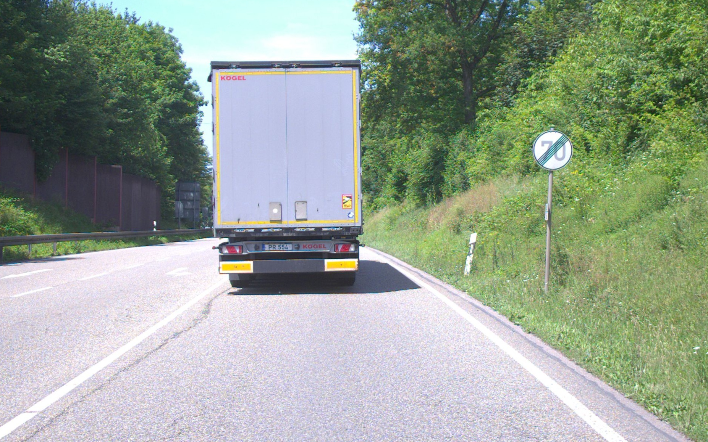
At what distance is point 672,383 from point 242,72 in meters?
12.4

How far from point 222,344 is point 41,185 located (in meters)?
52.2

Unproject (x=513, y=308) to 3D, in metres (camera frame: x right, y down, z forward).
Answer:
(2.22, 1.20, 18.17)

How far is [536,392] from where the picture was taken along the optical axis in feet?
35.0

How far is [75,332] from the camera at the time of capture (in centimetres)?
1624

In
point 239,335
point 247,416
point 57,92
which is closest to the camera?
point 247,416

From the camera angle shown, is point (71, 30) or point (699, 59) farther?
point (71, 30)

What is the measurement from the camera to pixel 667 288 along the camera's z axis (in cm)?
1594

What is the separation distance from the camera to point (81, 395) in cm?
1067

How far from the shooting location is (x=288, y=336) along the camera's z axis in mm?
15397

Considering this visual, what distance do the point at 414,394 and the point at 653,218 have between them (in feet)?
37.5

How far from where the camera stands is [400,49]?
67.6 meters

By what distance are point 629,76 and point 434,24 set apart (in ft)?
129

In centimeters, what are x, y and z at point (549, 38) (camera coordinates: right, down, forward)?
(812, -754, 5443)

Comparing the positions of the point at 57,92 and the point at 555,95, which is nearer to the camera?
the point at 555,95

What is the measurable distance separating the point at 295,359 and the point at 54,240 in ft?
119

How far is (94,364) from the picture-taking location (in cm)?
1275

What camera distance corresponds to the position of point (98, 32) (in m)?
77.5

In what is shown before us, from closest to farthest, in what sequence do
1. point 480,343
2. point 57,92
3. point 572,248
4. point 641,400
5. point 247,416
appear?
point 247,416 → point 641,400 → point 480,343 → point 572,248 → point 57,92

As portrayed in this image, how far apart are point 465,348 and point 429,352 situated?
1.73 ft

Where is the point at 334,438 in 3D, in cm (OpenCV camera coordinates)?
(-13, 143, 868)

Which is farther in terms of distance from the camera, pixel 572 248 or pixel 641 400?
pixel 572 248

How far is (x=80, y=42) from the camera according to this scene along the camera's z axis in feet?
205
